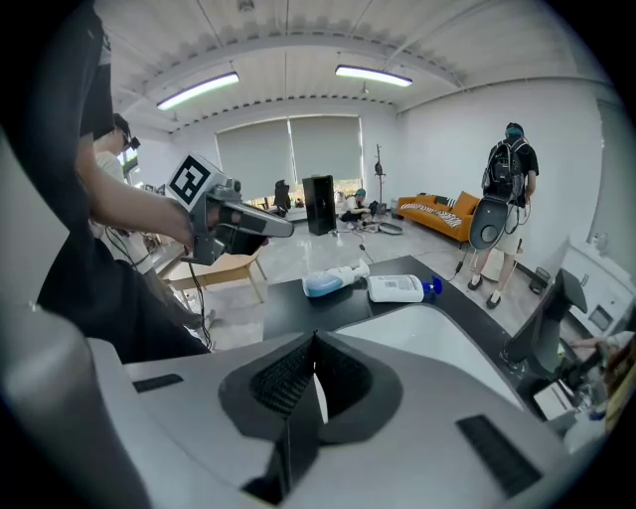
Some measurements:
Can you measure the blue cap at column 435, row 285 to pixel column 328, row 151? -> Approximately 3.87 metres
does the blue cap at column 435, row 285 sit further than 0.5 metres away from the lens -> Nope
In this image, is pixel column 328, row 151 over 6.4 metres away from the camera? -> Nope
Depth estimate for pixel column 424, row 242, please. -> Approximately 2.17 metres
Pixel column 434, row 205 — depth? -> Approximately 2.53 metres
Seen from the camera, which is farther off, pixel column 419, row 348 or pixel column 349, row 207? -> Pixel column 349, row 207
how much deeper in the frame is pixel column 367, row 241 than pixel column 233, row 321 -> Approximately 1.19 metres
